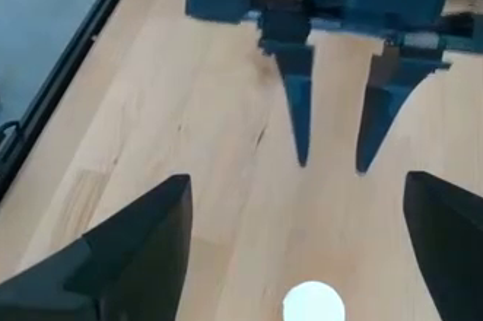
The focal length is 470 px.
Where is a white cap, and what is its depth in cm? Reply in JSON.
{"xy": [314, 312], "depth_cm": 34.9}
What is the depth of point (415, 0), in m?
0.209
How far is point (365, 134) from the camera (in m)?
0.274
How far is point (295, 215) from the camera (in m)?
0.463
